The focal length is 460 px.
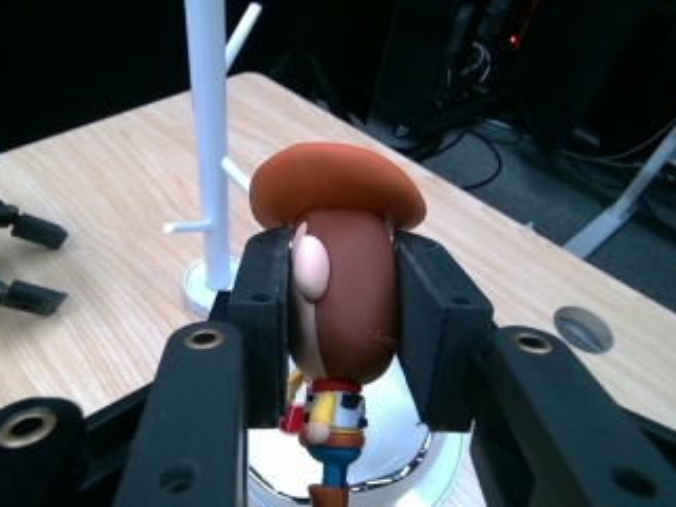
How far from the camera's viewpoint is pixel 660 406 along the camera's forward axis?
0.369m

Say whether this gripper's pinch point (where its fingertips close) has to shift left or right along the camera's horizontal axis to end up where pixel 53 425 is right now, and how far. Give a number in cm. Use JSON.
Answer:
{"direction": "left", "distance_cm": 3.4}

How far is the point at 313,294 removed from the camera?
81 mm

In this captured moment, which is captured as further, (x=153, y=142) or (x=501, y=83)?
(x=501, y=83)

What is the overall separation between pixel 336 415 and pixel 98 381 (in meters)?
0.305

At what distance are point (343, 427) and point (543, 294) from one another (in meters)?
0.407

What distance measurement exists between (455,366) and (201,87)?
0.227 meters

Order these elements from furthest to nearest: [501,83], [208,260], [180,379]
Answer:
[501,83] → [208,260] → [180,379]

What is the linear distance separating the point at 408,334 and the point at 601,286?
1.440 ft

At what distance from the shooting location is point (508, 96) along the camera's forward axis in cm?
184.9

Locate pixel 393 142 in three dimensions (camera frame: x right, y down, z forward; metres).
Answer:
(0.202, -0.406, 1.701)

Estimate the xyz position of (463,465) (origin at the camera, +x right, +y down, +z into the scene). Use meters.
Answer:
(0.083, 0.142, 0.313)

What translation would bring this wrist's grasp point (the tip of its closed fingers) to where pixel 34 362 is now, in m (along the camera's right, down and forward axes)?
(-0.224, 0.074, 0.208)

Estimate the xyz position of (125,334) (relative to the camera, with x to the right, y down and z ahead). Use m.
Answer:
(-0.167, 0.064, 0.348)

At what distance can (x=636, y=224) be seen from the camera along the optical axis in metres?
1.625

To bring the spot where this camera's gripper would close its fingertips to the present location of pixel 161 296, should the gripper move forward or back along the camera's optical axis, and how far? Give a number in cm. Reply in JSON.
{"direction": "forward", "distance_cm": 26.4}

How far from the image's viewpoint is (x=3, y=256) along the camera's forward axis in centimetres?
38.3

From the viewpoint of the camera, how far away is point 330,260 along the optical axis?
0.084 m

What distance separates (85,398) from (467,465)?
267 mm

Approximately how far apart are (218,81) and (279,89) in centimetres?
42.1

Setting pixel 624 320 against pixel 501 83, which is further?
pixel 501 83

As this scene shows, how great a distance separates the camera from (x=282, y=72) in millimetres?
1519

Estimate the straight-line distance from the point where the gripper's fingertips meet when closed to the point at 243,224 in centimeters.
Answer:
35.0

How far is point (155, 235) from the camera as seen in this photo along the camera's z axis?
42.4 centimetres

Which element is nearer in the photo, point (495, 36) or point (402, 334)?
point (402, 334)

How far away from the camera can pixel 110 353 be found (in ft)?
1.099

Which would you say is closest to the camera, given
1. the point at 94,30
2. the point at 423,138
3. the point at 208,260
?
the point at 208,260
